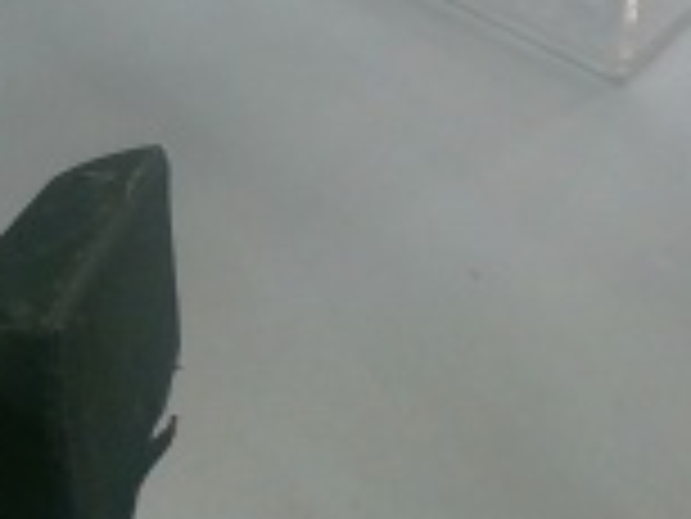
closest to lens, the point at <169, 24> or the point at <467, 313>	The point at <467, 313>
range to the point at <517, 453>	203 mm
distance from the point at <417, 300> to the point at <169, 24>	129 mm
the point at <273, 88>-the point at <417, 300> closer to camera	The point at <417, 300>
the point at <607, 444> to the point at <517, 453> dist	19 mm
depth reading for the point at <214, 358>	224 mm
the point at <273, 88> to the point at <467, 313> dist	94 mm
